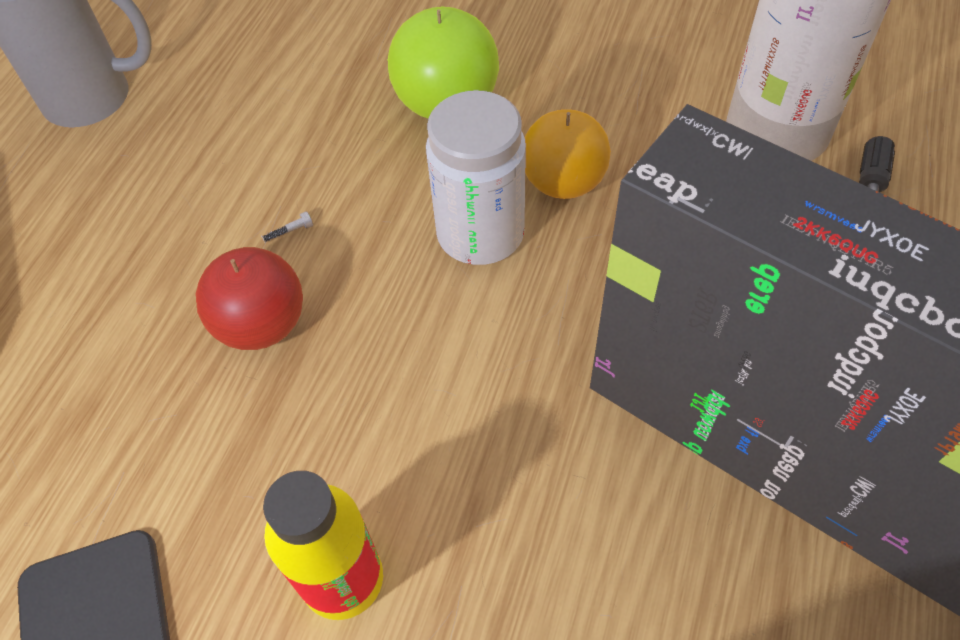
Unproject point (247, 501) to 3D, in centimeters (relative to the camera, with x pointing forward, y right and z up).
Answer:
(50.6, -13.5, -10.5)

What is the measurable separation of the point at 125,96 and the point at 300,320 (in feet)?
0.875

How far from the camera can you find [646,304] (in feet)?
1.416

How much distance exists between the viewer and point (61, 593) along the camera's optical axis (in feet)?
1.552

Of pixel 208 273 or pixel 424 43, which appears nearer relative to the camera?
pixel 208 273

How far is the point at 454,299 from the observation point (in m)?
0.576

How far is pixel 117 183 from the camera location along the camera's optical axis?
64.2 centimetres

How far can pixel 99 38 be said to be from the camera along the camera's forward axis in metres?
0.645

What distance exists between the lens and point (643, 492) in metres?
0.501

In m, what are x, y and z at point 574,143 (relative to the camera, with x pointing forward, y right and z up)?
(0.574, 0.062, 0.116)

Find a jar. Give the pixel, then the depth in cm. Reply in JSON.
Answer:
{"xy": [477, 176], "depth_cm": 51.3}

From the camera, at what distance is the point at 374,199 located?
625mm

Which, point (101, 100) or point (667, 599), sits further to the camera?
point (101, 100)

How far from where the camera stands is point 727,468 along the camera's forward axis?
0.500m

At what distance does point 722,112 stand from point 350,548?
1.440 ft

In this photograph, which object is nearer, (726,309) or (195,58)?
(726,309)

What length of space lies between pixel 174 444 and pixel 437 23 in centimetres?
33.3

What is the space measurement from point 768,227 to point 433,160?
0.746 feet
